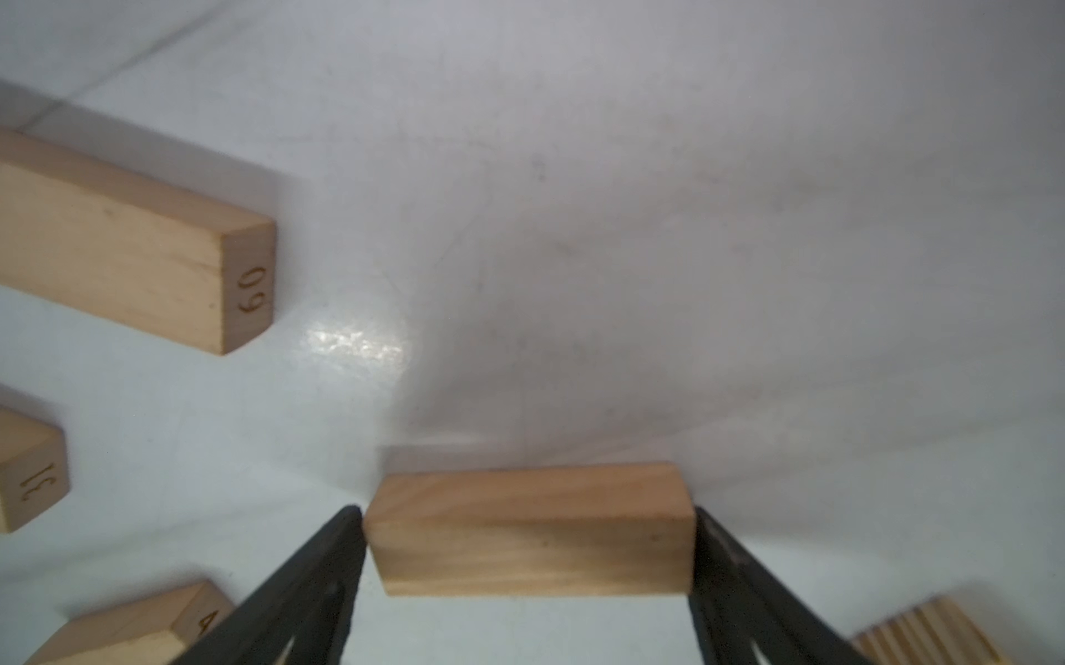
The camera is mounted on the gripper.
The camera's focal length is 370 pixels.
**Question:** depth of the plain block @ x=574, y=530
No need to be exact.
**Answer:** 8 centimeters

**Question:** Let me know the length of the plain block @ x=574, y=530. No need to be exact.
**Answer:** 7 centimeters

